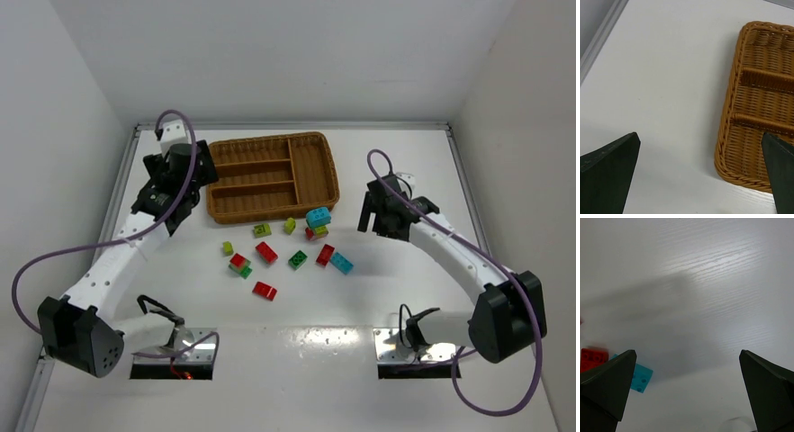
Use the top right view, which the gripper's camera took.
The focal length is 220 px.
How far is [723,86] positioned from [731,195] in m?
0.203

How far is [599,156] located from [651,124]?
1.016ft

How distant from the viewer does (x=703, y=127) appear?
0.404 m

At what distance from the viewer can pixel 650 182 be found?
384 mm

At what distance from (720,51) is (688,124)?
0.166 meters

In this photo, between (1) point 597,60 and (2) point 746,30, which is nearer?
(2) point 746,30

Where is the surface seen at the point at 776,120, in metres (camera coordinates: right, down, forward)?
(0.167, 0.025, 0.391)

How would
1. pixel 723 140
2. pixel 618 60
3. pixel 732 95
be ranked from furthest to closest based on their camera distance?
1. pixel 618 60
2. pixel 732 95
3. pixel 723 140

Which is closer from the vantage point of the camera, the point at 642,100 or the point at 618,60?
the point at 642,100

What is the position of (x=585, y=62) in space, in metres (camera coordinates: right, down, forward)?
(-0.206, -0.089, 0.464)

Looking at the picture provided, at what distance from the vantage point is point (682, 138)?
0.401 meters

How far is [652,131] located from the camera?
1.345 ft

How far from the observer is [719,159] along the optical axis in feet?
1.065

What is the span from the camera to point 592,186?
0.311 feet

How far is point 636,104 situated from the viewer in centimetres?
42.9

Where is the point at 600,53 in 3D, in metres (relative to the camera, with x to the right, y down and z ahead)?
(-0.179, -0.111, 0.468)

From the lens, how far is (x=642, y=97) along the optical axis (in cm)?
43.1

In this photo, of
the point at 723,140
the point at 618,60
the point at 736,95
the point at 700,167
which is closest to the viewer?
the point at 723,140

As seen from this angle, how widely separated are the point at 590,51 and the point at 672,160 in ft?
0.935

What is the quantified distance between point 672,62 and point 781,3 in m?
0.280

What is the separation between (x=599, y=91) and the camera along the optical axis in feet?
1.451

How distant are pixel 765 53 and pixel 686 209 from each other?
0.334 meters

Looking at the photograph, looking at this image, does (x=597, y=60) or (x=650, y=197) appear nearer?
(x=650, y=197)
